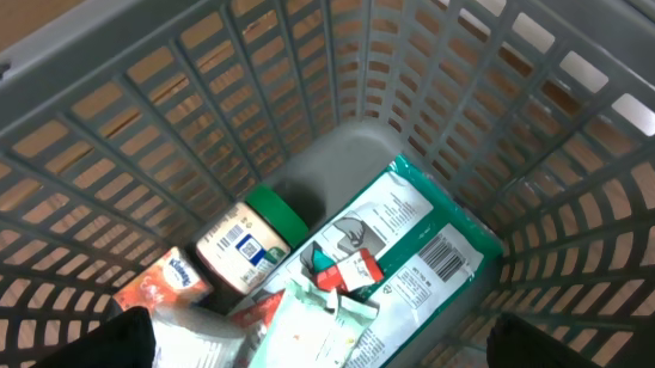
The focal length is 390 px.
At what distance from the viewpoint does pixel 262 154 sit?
1.217 feet

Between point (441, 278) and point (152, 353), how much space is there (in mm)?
306

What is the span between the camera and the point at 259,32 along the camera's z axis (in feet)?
0.86

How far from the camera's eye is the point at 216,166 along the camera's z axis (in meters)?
0.34

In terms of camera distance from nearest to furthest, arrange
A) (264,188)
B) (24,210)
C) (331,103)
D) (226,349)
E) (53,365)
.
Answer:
(53,365), (24,210), (226,349), (264,188), (331,103)

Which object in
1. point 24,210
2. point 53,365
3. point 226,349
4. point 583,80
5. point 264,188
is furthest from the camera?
point 264,188

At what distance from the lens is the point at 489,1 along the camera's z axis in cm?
23.3

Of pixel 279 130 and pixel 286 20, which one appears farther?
pixel 279 130

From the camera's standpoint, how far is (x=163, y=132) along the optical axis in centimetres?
26.7

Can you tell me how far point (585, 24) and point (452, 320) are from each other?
0.26 meters

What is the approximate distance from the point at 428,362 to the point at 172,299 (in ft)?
0.76

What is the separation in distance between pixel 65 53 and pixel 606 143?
0.29 m

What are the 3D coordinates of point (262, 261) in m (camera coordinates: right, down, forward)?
(-0.056, 0.067, 0.334)

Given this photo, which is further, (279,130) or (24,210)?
(279,130)

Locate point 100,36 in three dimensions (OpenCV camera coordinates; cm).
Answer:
(-11.4, -7.4, 19.5)

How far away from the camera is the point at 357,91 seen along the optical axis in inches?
15.23

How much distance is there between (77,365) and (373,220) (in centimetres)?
32.9

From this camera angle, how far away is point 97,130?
0.758 feet

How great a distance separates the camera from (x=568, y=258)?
0.27 m

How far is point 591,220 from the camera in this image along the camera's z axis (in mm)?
254

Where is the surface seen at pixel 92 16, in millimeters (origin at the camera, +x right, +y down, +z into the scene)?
(-115, -82, 190)

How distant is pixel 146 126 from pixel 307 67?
0.14 meters

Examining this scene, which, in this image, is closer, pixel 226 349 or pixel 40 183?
pixel 40 183
